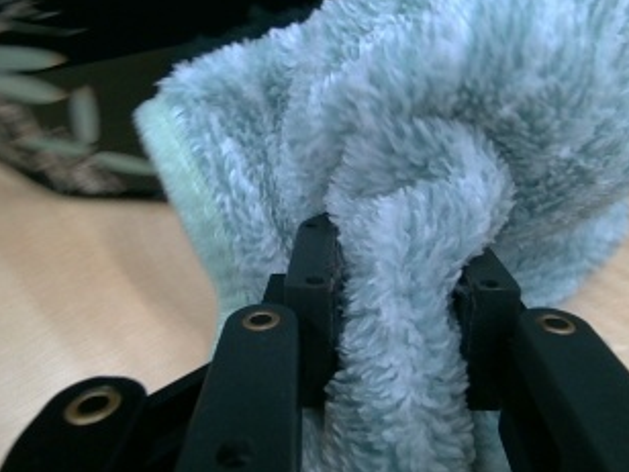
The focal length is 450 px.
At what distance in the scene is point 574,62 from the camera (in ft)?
0.245

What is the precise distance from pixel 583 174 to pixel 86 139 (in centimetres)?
12.4

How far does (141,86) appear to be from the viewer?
3.79 inches

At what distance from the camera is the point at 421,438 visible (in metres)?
0.075

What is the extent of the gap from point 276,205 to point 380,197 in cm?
2.6

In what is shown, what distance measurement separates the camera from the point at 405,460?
74 millimetres

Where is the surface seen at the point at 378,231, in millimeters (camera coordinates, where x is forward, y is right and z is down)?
(82, 12, -1)

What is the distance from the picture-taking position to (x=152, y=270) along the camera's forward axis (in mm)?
133

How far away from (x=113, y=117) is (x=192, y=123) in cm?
2.5

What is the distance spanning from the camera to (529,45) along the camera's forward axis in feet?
0.243

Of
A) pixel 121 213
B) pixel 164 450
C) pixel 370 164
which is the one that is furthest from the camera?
pixel 121 213

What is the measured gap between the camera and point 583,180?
0.280 ft

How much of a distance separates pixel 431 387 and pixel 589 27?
2.69 inches

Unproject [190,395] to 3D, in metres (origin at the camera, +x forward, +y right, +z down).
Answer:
(0.068, -0.019, 0.024)

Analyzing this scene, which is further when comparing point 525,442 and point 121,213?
point 121,213

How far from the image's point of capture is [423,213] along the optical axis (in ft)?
0.262

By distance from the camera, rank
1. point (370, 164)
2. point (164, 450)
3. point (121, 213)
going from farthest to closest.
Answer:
point (121, 213)
point (370, 164)
point (164, 450)

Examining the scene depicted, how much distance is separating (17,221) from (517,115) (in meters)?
0.146

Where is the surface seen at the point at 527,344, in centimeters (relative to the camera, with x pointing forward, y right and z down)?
(6.5, 3.2, 1.6)

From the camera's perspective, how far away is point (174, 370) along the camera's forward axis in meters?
0.119

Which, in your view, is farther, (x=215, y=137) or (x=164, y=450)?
(x=215, y=137)

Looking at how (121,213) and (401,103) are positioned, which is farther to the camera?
(121,213)
